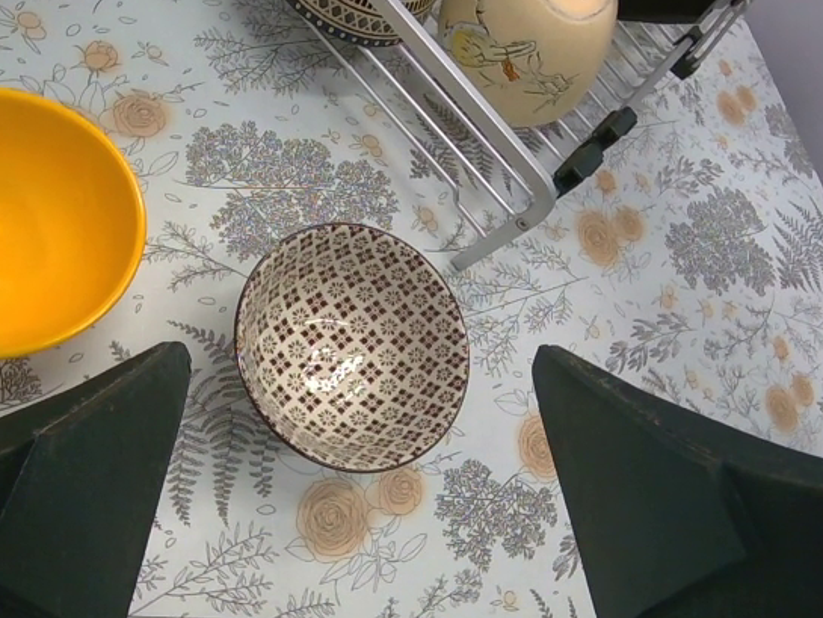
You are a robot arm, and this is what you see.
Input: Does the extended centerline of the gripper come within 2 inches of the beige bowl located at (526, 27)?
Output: No
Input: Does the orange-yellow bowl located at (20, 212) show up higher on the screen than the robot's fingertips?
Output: Yes
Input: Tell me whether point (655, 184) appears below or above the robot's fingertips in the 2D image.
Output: Above
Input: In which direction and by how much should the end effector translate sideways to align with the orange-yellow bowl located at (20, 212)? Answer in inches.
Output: Left 6.0 inches
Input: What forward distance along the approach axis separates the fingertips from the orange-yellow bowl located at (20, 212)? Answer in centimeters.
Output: 10.8 centimeters
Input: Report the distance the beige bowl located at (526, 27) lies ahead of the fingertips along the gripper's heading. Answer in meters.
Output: 0.235 meters
